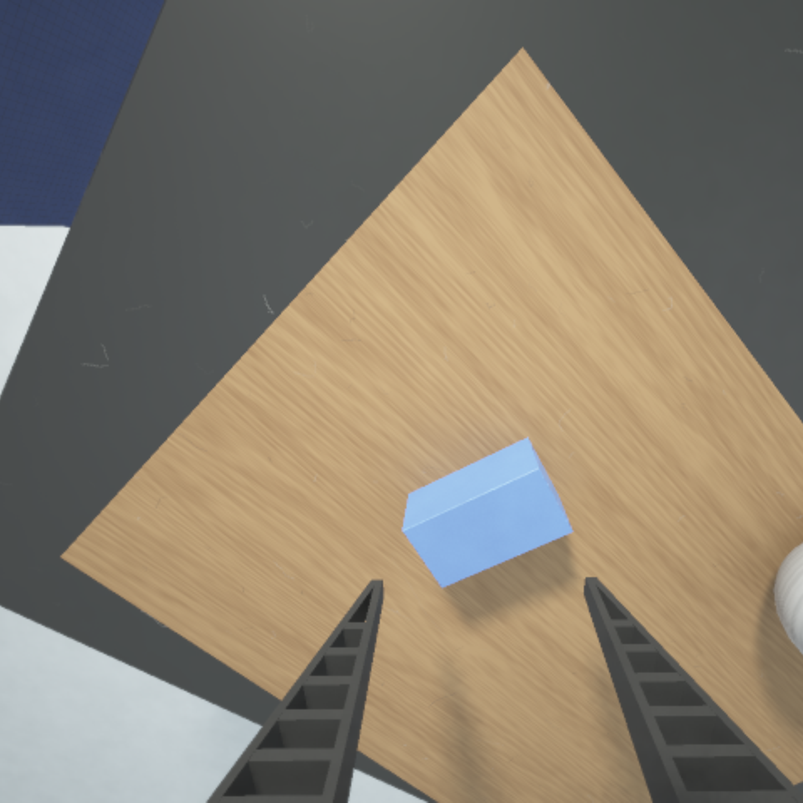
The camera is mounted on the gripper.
remaining end effector advance to the block ... 26 mm.
finger-to-spot at pixel <780, 554> gap ... 167 mm.
the block vertical misalignment, end effector frame ... 14 mm up.
the spot at pixel <748, 328> camera depth ... 188 mm.
the spot at pixel <748, 328> left or right of hand ... Right.
